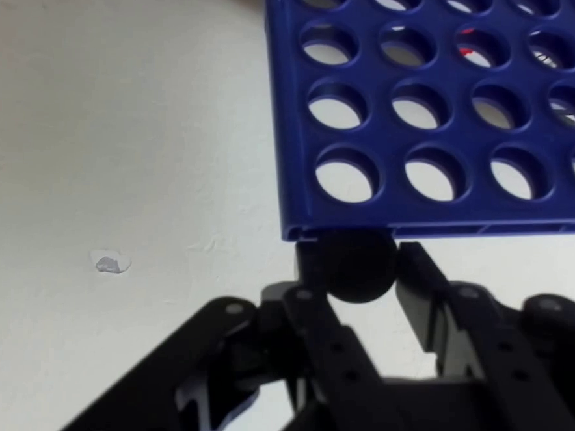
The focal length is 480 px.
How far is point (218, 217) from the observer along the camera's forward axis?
0.302 m

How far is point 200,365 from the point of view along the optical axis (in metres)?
0.097

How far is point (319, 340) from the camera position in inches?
3.89

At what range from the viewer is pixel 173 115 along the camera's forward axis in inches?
12.21

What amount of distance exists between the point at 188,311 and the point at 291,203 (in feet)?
0.442

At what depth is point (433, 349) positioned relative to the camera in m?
0.138

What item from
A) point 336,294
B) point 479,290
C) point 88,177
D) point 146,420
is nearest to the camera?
point 146,420

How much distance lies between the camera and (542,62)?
20.7 cm

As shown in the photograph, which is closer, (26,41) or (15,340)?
(15,340)

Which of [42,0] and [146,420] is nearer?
[146,420]

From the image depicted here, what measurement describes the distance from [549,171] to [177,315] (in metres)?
0.194

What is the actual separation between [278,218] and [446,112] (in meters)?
0.160

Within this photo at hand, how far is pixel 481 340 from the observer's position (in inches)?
3.92

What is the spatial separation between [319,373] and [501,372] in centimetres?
3.4

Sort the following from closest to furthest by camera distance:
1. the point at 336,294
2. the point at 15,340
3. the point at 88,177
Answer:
the point at 336,294
the point at 15,340
the point at 88,177

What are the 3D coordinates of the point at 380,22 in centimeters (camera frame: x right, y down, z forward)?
(3.8, -8.0, 19.9)

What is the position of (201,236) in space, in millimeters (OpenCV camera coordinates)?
(-52, 13, 290)

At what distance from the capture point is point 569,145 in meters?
0.193

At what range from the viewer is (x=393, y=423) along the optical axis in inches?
2.95

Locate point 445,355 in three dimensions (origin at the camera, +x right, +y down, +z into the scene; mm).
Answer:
(41, 36, 125)

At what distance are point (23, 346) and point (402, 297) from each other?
0.572 ft

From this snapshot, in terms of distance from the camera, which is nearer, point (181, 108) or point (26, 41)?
point (26, 41)

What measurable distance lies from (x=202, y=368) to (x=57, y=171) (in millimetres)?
201
